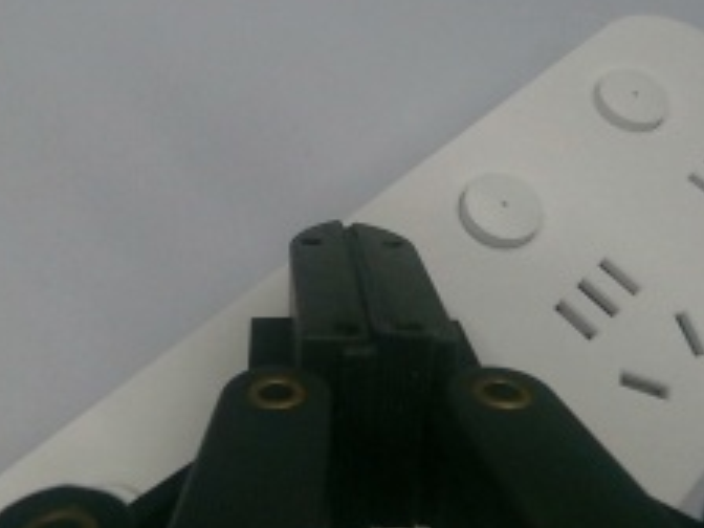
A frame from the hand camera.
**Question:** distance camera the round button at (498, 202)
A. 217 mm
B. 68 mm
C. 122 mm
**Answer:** C

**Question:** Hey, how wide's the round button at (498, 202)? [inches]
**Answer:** 0.6 in.

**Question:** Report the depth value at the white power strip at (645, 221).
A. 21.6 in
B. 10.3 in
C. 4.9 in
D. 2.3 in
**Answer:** C

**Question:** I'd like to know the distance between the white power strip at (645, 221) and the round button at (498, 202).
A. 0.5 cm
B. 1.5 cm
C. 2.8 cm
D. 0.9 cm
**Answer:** C

